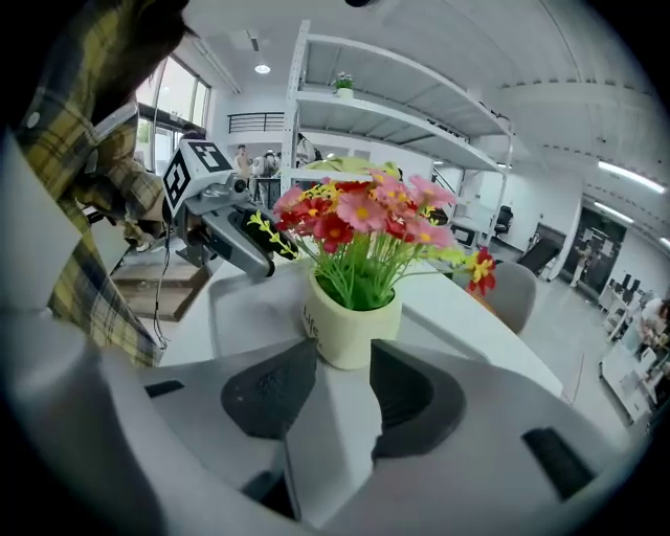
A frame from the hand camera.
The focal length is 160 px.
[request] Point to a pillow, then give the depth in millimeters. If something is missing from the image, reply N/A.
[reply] N/A
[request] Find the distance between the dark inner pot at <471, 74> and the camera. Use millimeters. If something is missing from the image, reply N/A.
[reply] N/A
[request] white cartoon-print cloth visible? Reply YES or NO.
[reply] NO.
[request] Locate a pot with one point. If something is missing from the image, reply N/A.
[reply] <351, 330>
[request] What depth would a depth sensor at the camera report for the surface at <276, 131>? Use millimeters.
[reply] I'd say 5185 mm.
